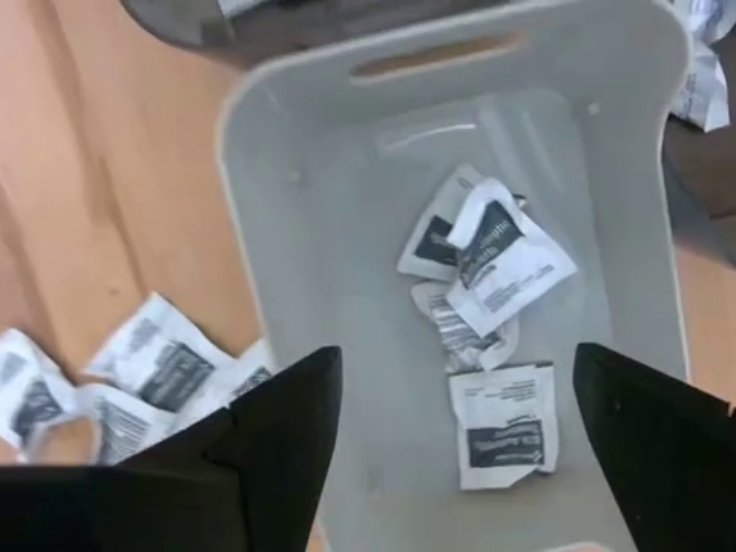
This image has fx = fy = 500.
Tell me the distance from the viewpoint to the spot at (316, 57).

about 132 millimeters

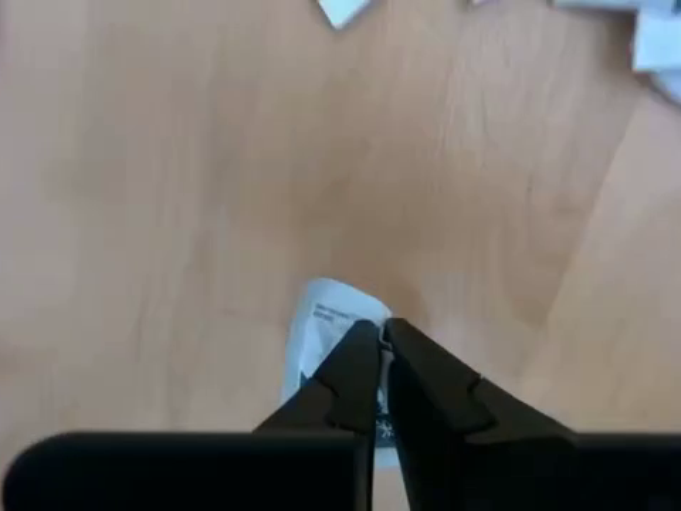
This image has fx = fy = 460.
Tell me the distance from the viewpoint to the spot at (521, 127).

about 115 millimeters

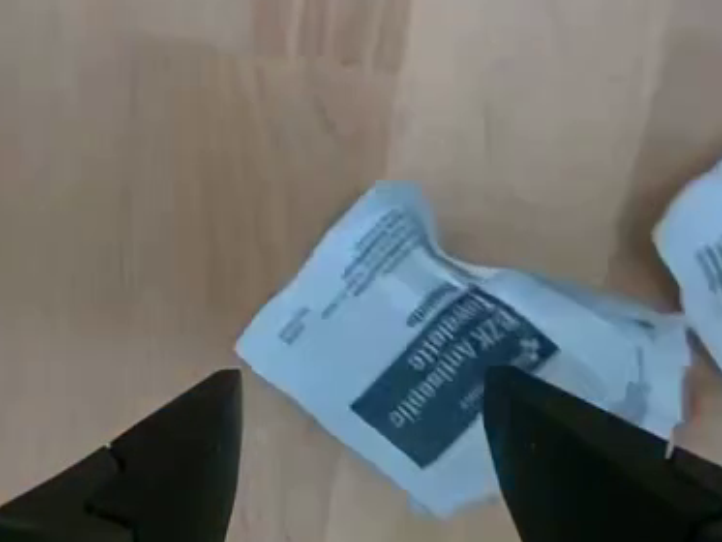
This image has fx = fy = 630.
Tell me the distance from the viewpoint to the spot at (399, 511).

about 130 millimeters

